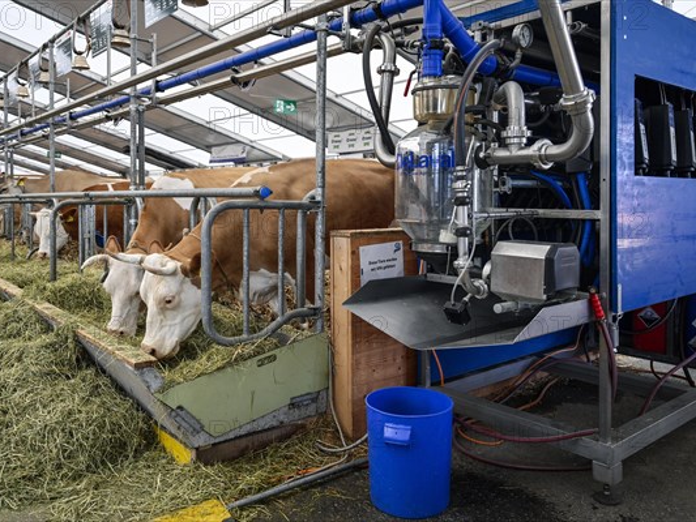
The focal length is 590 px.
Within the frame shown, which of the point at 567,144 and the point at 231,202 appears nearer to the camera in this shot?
the point at 567,144

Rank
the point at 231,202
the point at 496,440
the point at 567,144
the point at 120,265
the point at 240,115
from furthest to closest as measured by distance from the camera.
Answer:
the point at 240,115
the point at 120,265
the point at 496,440
the point at 231,202
the point at 567,144

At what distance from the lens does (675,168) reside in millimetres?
2770

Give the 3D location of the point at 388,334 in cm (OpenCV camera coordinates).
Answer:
(17, 31, 250)

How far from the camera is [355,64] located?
440 inches

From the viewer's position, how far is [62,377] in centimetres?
283

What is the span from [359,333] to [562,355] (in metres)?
1.86

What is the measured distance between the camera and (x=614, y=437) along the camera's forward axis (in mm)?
2256

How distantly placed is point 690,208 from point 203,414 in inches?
92.3

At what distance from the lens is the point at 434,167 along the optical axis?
215cm

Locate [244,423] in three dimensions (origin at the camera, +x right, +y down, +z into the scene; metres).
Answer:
(-0.43, 0.68, 2.46)

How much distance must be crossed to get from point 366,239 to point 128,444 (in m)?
1.37

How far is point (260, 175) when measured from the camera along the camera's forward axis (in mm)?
3699

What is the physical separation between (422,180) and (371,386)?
1044 millimetres

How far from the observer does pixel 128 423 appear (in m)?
2.58

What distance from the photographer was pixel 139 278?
139 inches

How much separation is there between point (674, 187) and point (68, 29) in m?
5.72

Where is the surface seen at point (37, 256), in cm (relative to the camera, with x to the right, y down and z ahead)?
(-346, -5, 646)

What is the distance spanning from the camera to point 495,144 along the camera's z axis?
86.1 inches

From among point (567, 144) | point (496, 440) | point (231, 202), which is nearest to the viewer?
point (567, 144)

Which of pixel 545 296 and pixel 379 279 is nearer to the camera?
pixel 545 296

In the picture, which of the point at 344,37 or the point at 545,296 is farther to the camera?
the point at 344,37

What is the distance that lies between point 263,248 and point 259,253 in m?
0.04
